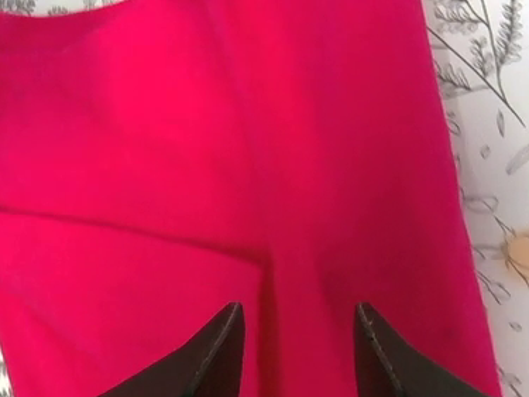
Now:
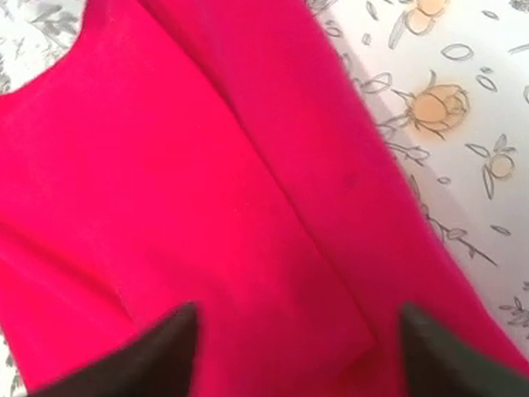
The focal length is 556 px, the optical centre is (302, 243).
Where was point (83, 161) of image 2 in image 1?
[128, 155]
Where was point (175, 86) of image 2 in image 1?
[262, 118]
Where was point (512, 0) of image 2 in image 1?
out of view
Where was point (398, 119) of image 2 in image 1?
[490, 249]
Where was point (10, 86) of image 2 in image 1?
[35, 3]
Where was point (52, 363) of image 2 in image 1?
[42, 348]
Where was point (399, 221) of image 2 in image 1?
[467, 360]
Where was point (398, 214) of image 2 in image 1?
[468, 353]
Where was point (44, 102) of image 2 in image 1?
[88, 60]
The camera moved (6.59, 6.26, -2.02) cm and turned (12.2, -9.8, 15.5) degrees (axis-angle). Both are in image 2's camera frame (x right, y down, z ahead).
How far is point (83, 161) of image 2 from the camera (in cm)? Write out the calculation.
Match in image 1: (128, 155)
Lens distortion: small
Corrected for the turn = (128, 155) rotated by (-12.2, 9.8, -15.5) degrees = (227, 309)
Parallax in y = 309 - 161 = 148 px
Pixels from centre = 309 - 243 = 66 px
Depth = (focal length * move down - pixels from centre * move ahead) / parallax = (556 * 6.26 - 66 * (-2.02)) / 148 = (3480.56 - (-133.32)) / 148 = 3613.88 / 148 = 24.4 cm
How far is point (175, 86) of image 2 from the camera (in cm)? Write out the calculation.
Match in image 1: (262, 118)
Lens distortion: small
Corrected for the turn = (262, 118) rotated by (-12.2, 9.8, -15.5) degrees = (341, 239)
Parallax in x = 341 - 175 = 166 px
Pixels from centre = 341 - 302 = 39 px
Depth = (focal length * move right - pixels from centre * move ahead) / parallax = (556 * 6.59 - 39 * (-2.02)) / 166 = (3664.04 - (-78.78)) / 166 = 3742.82 / 166 = 22.5 cm
